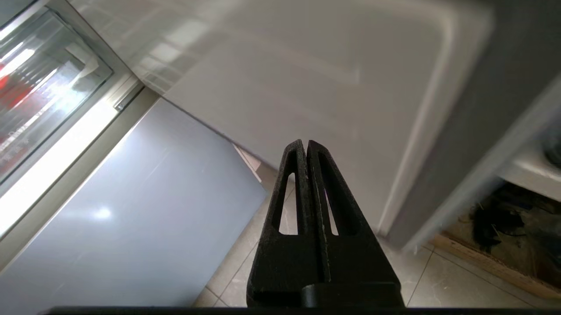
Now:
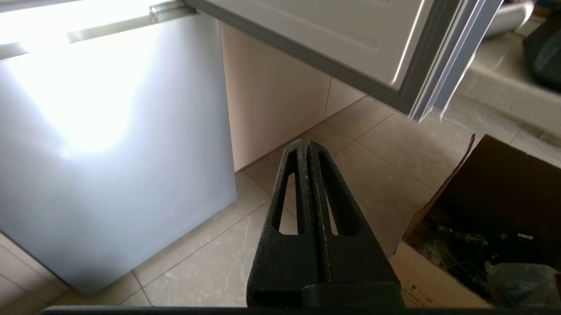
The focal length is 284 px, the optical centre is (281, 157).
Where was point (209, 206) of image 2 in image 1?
[247, 215]
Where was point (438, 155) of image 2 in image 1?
hidden
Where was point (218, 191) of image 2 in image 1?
[250, 201]
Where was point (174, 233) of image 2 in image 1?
[226, 248]
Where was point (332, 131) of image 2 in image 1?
hidden
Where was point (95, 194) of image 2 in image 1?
[152, 266]
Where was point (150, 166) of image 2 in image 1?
[184, 223]
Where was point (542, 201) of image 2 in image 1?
out of view
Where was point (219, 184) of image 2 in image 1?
[248, 196]
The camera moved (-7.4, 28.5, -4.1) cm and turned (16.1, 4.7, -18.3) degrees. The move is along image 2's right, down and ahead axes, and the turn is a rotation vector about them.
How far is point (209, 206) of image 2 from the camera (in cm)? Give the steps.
Same point in image 1: (247, 215)
Lens distortion: small
Without the rotation = (247, 215) rotated by (-16.1, -4.7, 18.3) degrees = (187, 286)
Shift in y = 286 - 206 = 80 px
Pixels from centre = 286 - 157 = 129 px
Depth = (focal length * move down - pixels from centre * move ahead) / shift = (284 * 28.5 - 129 * (-4.1)) / 80 = (8094 - (-528.9)) / 80 = 8622.9 / 80 = 107.8 cm
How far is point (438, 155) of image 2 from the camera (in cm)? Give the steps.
Same point in image 1: hidden, so can't triangulate
Estimated depth ≈ 145.0 cm
